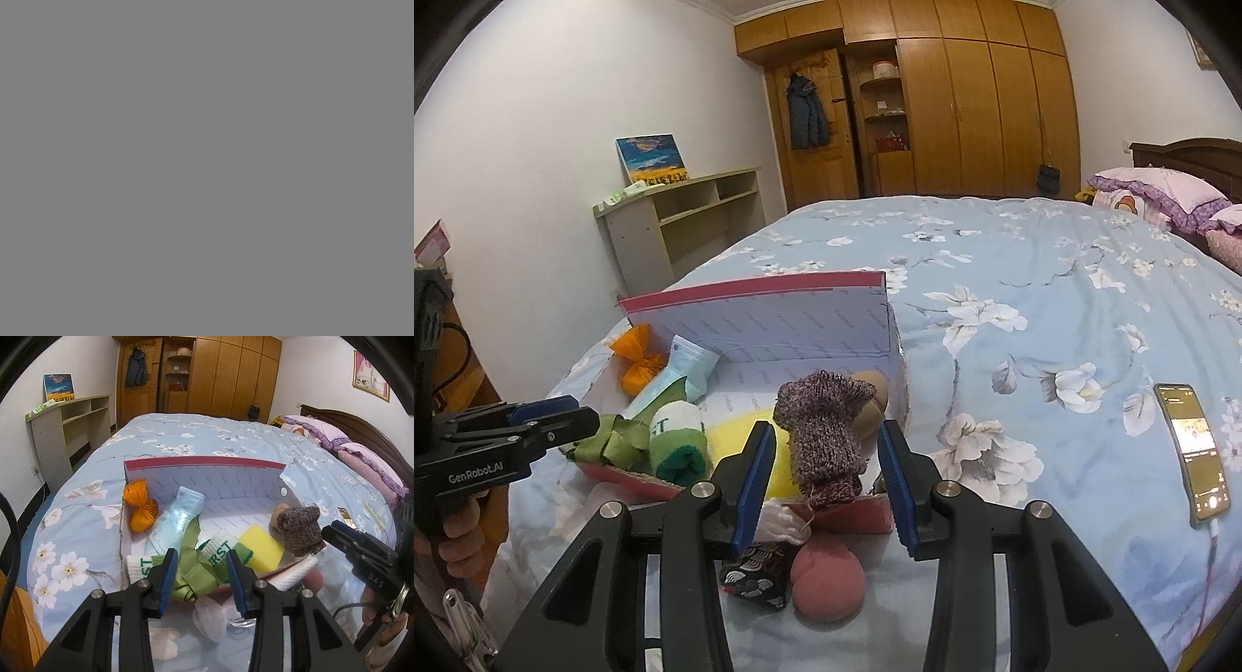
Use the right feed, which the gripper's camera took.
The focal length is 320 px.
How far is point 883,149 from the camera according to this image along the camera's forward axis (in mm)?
2630

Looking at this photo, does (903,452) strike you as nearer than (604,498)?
Yes

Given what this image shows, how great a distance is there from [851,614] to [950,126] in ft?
9.721

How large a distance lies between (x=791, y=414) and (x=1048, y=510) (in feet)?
0.413

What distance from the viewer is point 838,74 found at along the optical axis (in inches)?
88.85

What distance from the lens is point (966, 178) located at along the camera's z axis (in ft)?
7.497

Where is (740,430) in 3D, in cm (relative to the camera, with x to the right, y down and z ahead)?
(-6.2, 5.8, 21.3)

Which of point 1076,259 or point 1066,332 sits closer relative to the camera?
point 1066,332

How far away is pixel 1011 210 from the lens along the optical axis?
0.885 metres

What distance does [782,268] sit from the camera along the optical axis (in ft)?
1.791

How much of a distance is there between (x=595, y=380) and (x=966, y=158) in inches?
114.08

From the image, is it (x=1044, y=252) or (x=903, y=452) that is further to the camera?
(x=1044, y=252)

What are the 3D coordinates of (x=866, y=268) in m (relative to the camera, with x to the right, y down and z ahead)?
(0.059, -0.123, 0.487)

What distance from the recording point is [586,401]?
236 millimetres

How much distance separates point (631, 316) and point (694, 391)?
4.66 inches

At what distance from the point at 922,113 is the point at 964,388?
2801 mm

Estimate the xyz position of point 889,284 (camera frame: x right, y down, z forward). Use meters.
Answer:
(0.084, -0.086, 0.429)

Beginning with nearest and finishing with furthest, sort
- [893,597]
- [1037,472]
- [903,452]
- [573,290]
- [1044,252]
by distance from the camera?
[903,452], [893,597], [1037,472], [1044,252], [573,290]

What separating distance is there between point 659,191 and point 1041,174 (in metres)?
2.806

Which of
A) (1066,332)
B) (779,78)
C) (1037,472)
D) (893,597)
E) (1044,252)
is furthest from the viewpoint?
(779,78)

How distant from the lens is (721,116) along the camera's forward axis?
2010 millimetres

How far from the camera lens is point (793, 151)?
2929 millimetres

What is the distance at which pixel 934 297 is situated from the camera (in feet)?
1.192
